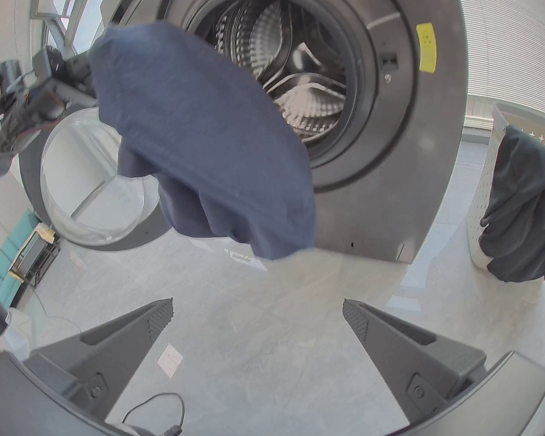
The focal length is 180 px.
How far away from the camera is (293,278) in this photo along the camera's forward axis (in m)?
0.524

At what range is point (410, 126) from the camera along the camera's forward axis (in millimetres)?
197

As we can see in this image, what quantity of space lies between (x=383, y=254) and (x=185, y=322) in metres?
0.610

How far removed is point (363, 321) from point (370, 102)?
249mm

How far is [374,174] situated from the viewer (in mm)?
278

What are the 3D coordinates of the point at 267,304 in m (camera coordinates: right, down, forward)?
(-0.010, 0.242, 0.491)

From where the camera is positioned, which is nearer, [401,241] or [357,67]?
[357,67]

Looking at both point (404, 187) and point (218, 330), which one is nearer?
point (404, 187)

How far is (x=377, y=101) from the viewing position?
19.8 centimetres

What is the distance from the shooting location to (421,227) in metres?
0.312

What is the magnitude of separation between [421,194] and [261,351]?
48.4 centimetres

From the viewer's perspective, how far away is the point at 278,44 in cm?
38.0

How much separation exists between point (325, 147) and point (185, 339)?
24.83 inches

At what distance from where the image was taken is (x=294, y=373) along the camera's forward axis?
0.354m

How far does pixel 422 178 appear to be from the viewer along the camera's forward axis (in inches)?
9.47

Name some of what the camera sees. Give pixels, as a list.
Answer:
- cream laundry basket (516, 121)
- black garment (531, 212)
- navy blue garment (210, 142)

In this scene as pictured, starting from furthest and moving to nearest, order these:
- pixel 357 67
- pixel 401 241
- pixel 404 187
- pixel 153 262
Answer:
1. pixel 153 262
2. pixel 401 241
3. pixel 404 187
4. pixel 357 67

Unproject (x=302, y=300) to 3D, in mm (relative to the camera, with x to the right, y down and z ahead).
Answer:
(83, 220, 472)
